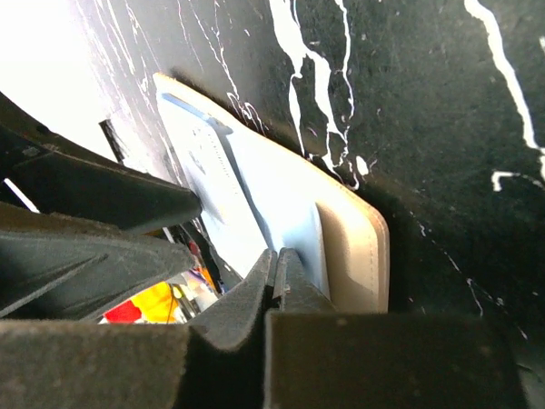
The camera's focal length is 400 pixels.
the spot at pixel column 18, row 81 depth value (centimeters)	57.8
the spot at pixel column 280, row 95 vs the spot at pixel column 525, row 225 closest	spot at pixel column 525, row 225
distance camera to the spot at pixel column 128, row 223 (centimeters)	21.1
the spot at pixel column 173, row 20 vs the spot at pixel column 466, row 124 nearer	spot at pixel column 466, row 124
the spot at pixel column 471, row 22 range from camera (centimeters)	5.3
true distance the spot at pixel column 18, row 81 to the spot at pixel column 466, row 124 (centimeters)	66.6
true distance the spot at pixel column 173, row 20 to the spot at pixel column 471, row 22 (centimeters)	13.2
